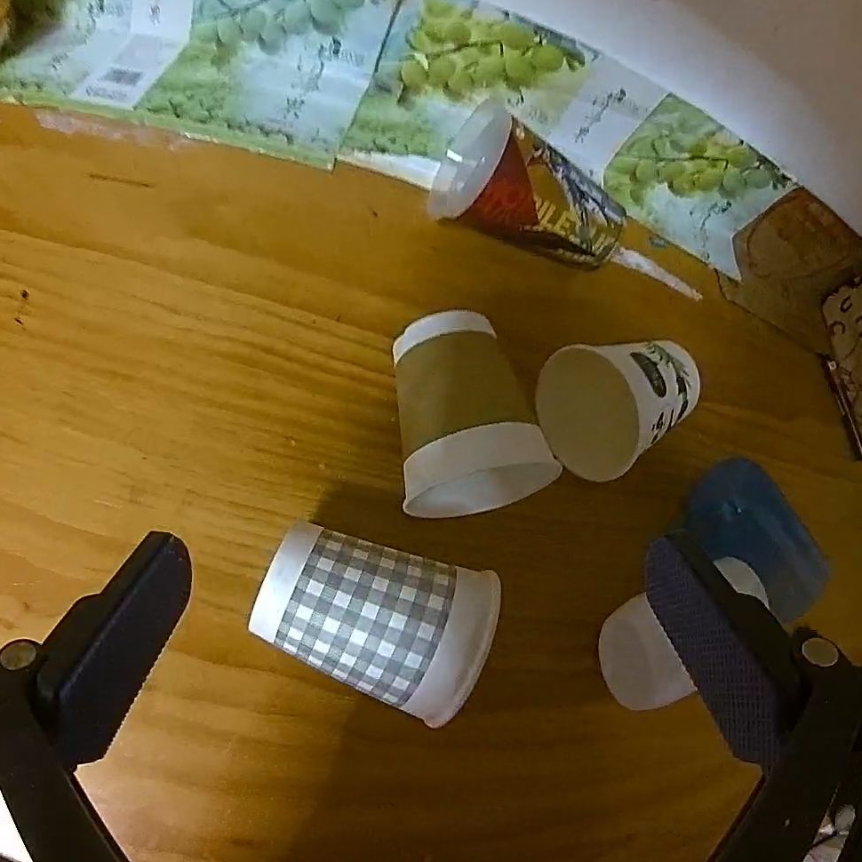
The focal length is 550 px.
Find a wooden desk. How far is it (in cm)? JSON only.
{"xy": [57, 354], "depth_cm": 23.8}
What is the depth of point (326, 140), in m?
0.347
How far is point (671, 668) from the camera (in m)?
0.215
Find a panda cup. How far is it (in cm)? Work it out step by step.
Position in the image: (616, 408)
Edge pixels: (615, 344), (622, 476)
Span in the image = sqrt((622 - 615)^2 + (476 - 344)^2) = 132 px
True span ≈ 6.7 cm
Depth = focal length * true span / span in the image = 550 * 6.7 / 132 = 27.9 cm
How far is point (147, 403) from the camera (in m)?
0.245
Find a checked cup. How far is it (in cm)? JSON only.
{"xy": [373, 623], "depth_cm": 18.2}
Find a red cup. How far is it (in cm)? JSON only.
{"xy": [527, 200], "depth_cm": 29.9}
